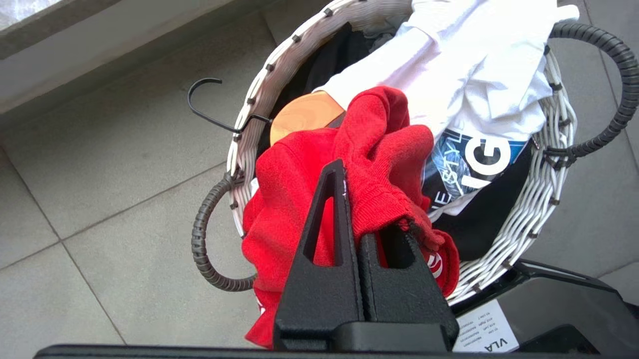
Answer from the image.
> distance the spot at (x=322, y=72) and the spot at (x=316, y=96)
Use cm. Answer in a sentence.
distance from the spot at (x=322, y=72) to the spot at (x=316, y=96) is roughly 5.9 centimeters
> For this image, is the camera closer to the spot at (x=316, y=96) or not, when compared with the spot at (x=101, y=187)? Yes or no?
yes
> what is distance of the spot at (x=305, y=55) to the camera
Use cm. Answer in a sentence.
The range from the camera to the spot at (x=305, y=55) is 35.1 centimeters.
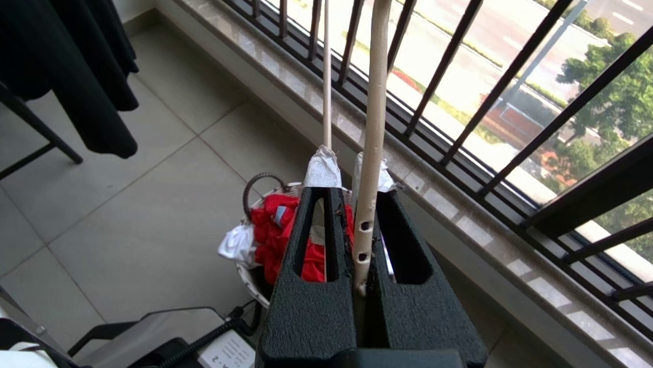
> distance the spot at (x=141, y=141) and the spot at (x=488, y=23)
Use cm. Answer in a sentence.
distance from the spot at (x=141, y=141) to the spot at (x=488, y=23) is roughly 116.2 centimeters
> For this image, is the camera closer to the spot at (x=488, y=23) or not, when compared with the spot at (x=120, y=218)? Yes or no?
yes
> what is distance of the spot at (x=105, y=190) to the camera
Use cm. Answer in a sentence.
The range from the camera to the spot at (x=105, y=190) is 127.2 centimeters.
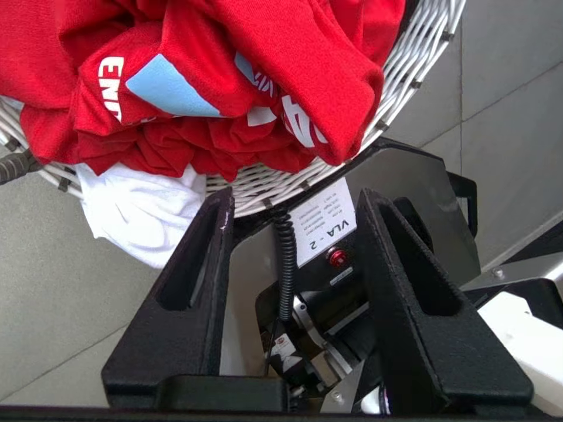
> distance the spot at (x=280, y=135) and the spot at (x=490, y=64)
Use cm. Answer in a sentence.
distance from the spot at (x=280, y=135) to the spot at (x=490, y=64) is roughly 83.2 centimeters
> For this image, is the camera closer to the spot at (x=558, y=48) or not, when compared with the spot at (x=407, y=168)? Yes or no?
no
> what is distance of the spot at (x=103, y=271) to the camera
Use cm. Answer in a sentence.
The range from the camera to the spot at (x=103, y=271) is 63.9 centimeters.
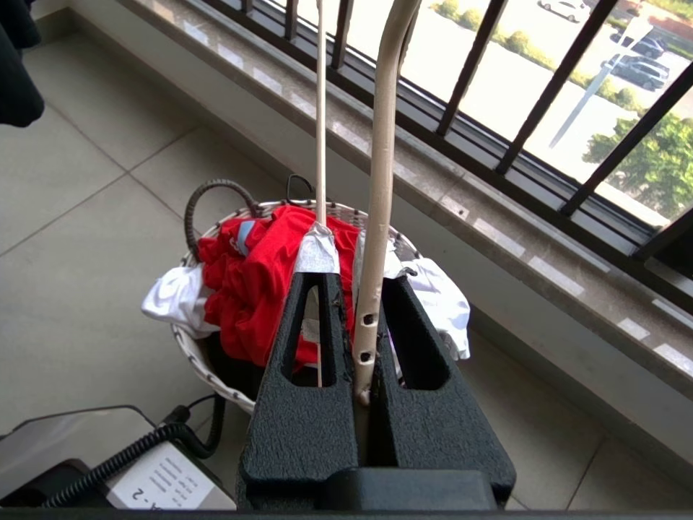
> distance the spot at (x=163, y=104) and the spot at (x=137, y=196)
Use cm. Answer in a sentence.
distance from the spot at (x=163, y=104) to the spot at (x=137, y=196) is roughly 31.6 centimeters
> For this image, is the camera closer to the spot at (x=137, y=196) or not, when compared with the spot at (x=566, y=374)? Yes or no?
no
> what is distance of the spot at (x=167, y=219) to the camera
Use cm. Answer in a sentence.
The range from the camera to the spot at (x=167, y=219) is 107.4 centimeters.
